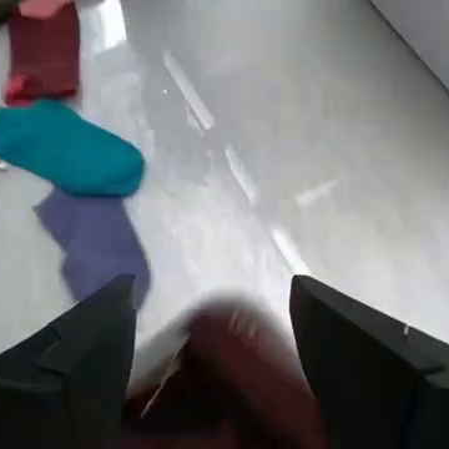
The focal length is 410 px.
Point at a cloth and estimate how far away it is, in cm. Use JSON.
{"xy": [46, 141], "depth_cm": 41.6}
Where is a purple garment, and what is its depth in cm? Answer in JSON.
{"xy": [85, 220], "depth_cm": 39.6}
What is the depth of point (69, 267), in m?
0.383
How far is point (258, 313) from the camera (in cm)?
36.7
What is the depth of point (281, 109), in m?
0.432
